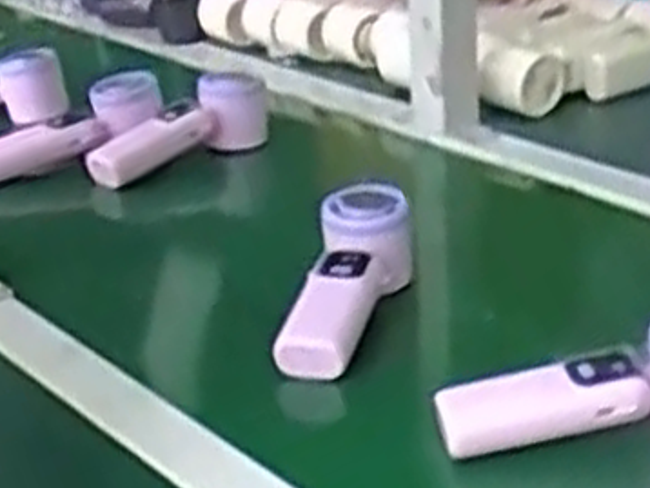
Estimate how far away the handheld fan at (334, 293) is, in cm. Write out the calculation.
Endpoints: (386, 183), (318, 381)
Actual size ~ 12.9 cm
Apparent size = sqrt((386 - 318)**2 + (381 - 183)**2) = 209 px
Focal length ~ 1310 px
Distance from the camera = focal length * actual size / apparent size = 1310 * 12.9 / 209 = 80.9 cm
